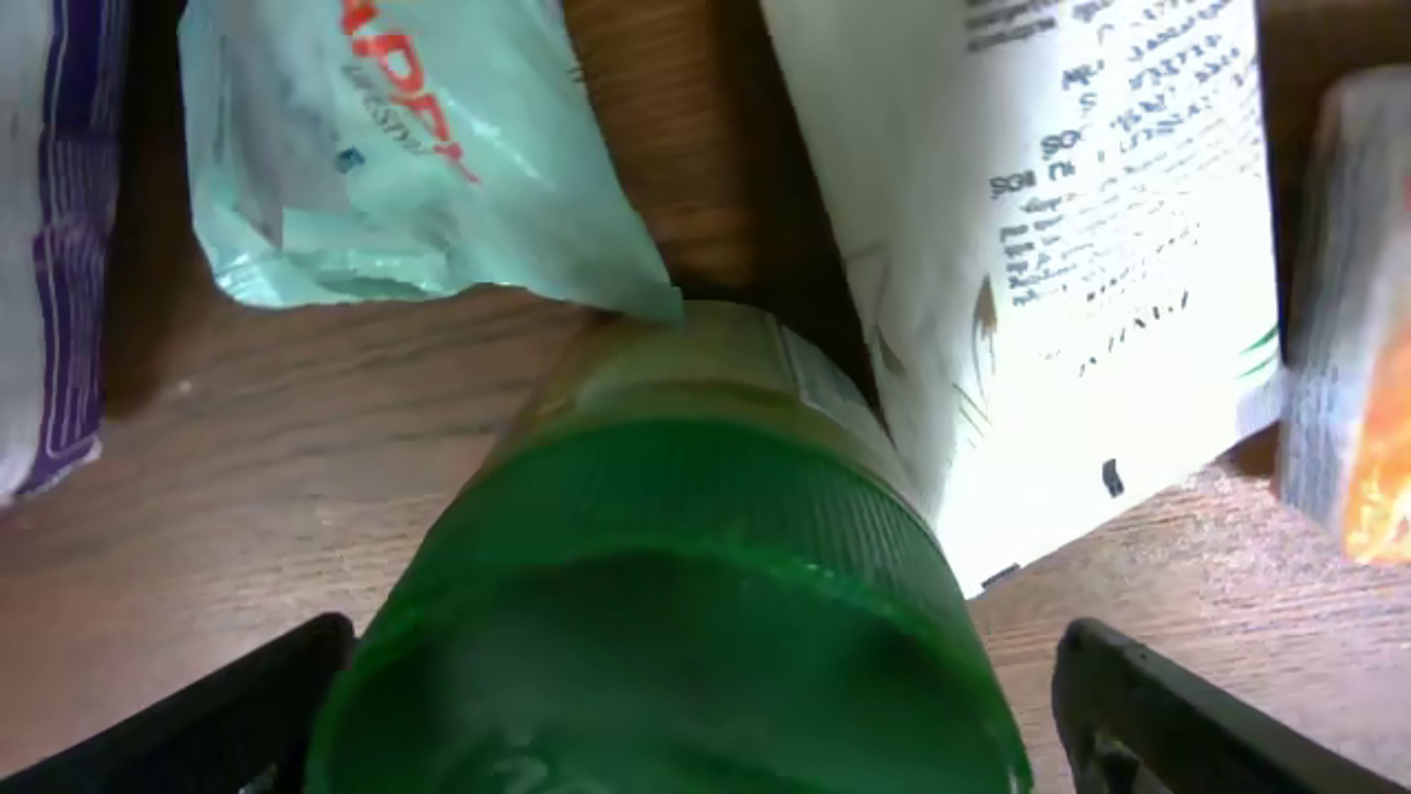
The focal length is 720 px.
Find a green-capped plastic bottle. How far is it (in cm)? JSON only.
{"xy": [662, 596], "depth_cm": 5.7}
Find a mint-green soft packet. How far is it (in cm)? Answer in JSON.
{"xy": [397, 155], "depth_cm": 8.5}
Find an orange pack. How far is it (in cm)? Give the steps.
Pixel: (1356, 329)
Edge pixels: (1342, 82), (1342, 543)
Apparent size = 543 − 82 = 461 px
Real size ≈ 7.5 cm
Distance = focal length × real size ÷ apparent size = 720 × 7.5 ÷ 461 = 11.7 cm
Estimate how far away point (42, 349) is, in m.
0.114
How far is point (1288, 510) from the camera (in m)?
0.142
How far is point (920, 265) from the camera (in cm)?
9.4
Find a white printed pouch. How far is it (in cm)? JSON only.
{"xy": [1061, 243], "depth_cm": 8.7}
